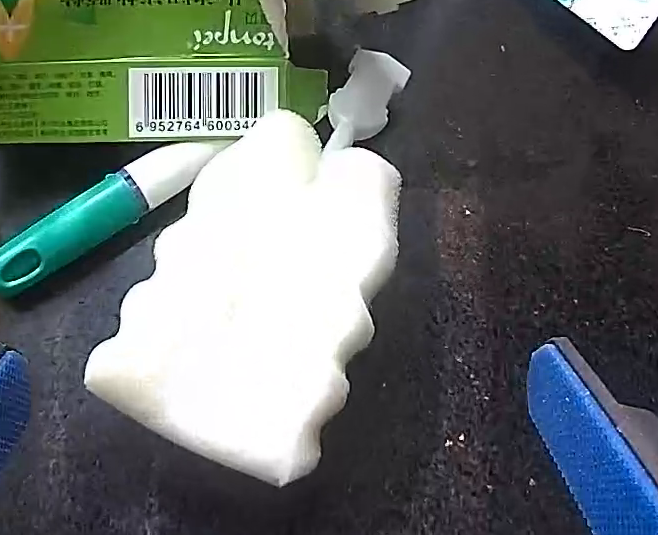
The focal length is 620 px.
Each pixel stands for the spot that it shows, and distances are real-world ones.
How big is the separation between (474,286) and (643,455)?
0.10 metres

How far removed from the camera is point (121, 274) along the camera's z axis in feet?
0.53

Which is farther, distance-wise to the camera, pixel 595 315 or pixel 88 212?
pixel 595 315

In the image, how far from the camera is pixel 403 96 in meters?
0.19

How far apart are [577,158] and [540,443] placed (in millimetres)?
95

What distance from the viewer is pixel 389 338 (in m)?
0.17

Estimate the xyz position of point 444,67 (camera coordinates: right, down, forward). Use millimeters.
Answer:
(40, -67, 199)

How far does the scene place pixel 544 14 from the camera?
21.7 cm

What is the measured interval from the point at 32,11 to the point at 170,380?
0.10m

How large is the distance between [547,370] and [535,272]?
7.0cm

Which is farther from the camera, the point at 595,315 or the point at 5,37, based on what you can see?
the point at 595,315

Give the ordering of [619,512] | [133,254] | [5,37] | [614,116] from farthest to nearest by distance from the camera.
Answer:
[614,116]
[133,254]
[5,37]
[619,512]

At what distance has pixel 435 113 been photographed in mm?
192

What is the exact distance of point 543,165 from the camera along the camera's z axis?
0.19m

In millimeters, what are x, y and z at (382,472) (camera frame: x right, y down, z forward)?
(14, 54, 153)

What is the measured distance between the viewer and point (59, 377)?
0.15m

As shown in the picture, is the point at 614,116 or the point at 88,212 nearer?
the point at 88,212

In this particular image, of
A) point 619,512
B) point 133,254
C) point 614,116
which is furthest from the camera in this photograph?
point 614,116

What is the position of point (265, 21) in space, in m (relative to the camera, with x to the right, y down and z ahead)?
(-0.017, -0.066, 0.154)

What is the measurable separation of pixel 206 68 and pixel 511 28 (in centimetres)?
12.2

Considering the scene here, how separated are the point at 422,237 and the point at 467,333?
0.101 feet

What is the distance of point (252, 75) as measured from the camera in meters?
0.16

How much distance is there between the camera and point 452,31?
206 mm
